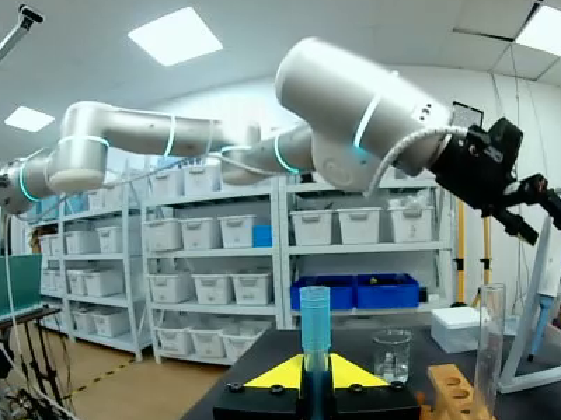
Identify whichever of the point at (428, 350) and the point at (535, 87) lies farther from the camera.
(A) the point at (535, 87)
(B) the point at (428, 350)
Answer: A
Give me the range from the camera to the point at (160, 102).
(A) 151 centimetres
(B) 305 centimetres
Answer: B
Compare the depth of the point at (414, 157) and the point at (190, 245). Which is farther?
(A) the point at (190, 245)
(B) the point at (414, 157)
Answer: A
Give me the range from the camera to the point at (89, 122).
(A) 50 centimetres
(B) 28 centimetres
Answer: A
